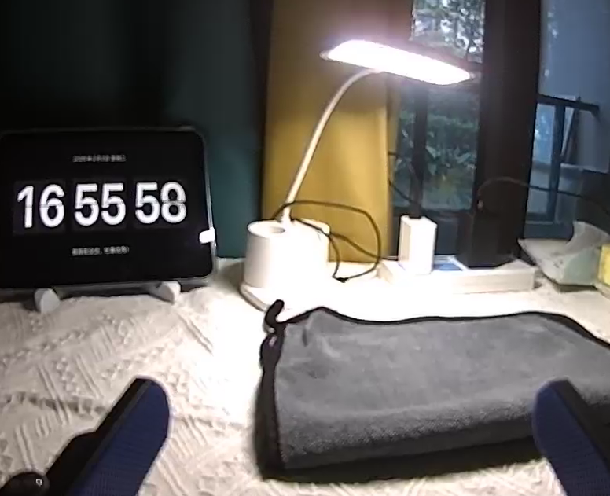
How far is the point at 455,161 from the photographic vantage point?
85.4cm

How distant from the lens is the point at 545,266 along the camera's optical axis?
1.828 feet

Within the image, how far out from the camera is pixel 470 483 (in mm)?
234

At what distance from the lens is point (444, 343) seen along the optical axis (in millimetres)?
387

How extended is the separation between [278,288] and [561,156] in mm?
2279

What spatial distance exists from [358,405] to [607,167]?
7.650ft

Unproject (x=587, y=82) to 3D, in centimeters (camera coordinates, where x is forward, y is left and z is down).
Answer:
(213.3, -148.0, -89.0)

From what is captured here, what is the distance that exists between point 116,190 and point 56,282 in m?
0.12

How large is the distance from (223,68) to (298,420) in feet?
1.34

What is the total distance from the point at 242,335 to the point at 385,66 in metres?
0.26

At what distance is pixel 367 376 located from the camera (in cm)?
33.4

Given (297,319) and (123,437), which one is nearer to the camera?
(123,437)

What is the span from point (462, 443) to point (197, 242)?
0.35 meters

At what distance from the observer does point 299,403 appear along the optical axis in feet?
0.94

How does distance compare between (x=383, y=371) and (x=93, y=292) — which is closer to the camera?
(x=383, y=371)

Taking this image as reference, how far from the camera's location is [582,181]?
2132mm

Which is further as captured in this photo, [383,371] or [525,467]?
[383,371]

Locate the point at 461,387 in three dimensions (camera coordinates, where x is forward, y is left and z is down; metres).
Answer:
(0.316, -0.108, 0.098)

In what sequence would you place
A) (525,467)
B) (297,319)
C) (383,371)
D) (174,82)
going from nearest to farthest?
(525,467) → (383,371) → (297,319) → (174,82)

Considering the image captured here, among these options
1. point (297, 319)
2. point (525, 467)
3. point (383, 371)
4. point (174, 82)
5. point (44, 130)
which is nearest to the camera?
point (525, 467)

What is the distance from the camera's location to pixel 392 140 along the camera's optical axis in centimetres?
55.2

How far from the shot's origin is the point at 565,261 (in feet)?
1.78

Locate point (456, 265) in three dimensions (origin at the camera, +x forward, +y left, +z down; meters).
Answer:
(0.557, -0.180, 0.020)
